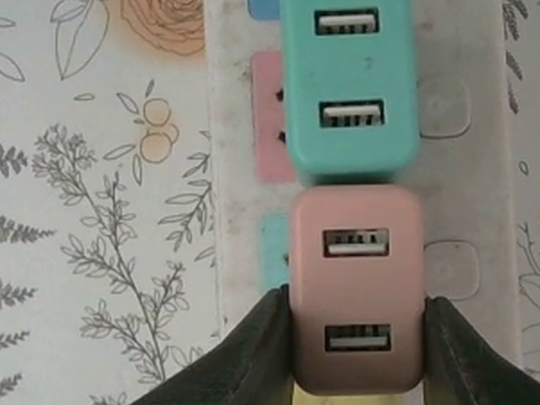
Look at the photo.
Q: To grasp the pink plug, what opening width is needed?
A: 0.025 m
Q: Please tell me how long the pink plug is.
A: 0.039 m
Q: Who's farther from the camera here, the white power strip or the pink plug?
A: the white power strip
